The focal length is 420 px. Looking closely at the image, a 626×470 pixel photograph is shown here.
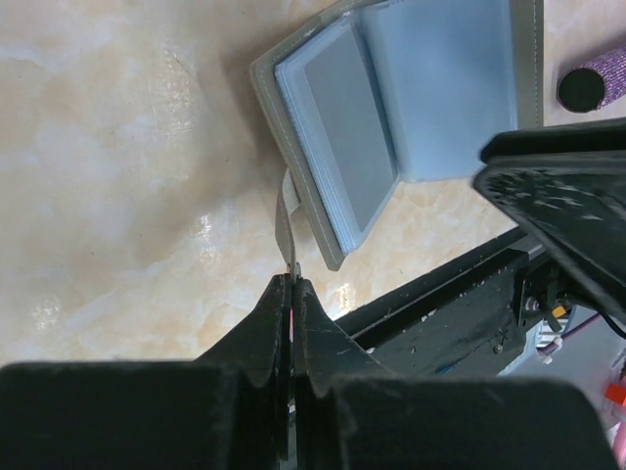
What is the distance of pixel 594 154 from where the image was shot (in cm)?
13.2

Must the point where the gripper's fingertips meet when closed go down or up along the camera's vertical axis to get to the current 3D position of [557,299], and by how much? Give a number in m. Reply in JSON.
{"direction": "down", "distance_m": 0.045}

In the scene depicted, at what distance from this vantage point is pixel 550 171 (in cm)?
13.6

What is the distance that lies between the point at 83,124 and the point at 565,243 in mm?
172

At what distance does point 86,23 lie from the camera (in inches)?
5.40

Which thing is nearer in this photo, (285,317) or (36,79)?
(285,317)

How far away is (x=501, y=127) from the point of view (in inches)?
8.31

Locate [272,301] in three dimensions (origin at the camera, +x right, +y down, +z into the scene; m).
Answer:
(-0.011, 0.018, 0.115)

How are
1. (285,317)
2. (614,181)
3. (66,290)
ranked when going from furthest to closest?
1. (66,290)
2. (614,181)
3. (285,317)

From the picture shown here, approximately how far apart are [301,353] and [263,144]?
0.130 meters

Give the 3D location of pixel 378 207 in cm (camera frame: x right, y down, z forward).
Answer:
(3.4, -1.4, 22.3)

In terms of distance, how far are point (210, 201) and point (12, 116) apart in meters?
0.078

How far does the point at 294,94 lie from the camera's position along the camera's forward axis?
16.4 cm

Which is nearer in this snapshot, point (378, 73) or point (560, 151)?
point (560, 151)

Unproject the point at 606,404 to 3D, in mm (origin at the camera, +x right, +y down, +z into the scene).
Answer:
(486, 281, 719)

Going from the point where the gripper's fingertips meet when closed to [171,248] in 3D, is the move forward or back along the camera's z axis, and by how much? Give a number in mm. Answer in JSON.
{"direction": "forward", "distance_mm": 28}

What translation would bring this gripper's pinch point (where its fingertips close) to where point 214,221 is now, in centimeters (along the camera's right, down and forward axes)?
(-3.6, -2.5, 3.9)

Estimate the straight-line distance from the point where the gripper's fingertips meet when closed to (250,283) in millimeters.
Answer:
64

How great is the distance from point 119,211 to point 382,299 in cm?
17.9

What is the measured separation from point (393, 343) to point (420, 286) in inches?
1.75

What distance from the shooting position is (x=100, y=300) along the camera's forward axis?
164mm

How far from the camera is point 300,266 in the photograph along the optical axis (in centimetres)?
22.6

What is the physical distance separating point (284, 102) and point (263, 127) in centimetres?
2.9

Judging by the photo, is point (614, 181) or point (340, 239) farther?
point (340, 239)

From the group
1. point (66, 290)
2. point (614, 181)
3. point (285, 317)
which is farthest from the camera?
point (66, 290)

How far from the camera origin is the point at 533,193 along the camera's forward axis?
142 mm

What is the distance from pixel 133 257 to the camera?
168mm
